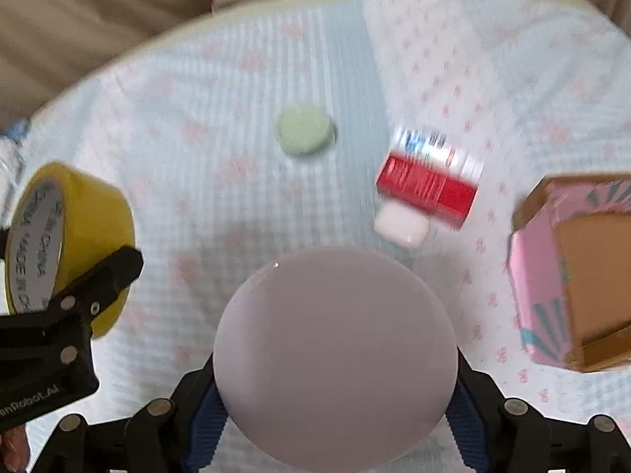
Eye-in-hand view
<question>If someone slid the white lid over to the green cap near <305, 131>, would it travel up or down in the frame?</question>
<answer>Up</answer>
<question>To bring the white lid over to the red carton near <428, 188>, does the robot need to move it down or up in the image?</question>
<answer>Up</answer>
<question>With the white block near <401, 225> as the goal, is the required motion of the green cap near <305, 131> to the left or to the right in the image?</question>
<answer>Right</answer>
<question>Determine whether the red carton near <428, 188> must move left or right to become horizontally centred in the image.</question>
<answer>Left</answer>
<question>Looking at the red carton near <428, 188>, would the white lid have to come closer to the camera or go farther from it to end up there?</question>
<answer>Farther</answer>
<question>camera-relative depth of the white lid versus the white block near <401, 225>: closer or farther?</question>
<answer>Closer</answer>
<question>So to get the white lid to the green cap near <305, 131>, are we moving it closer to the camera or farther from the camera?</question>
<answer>Farther</answer>
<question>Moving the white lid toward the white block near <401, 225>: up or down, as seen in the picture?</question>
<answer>Up</answer>
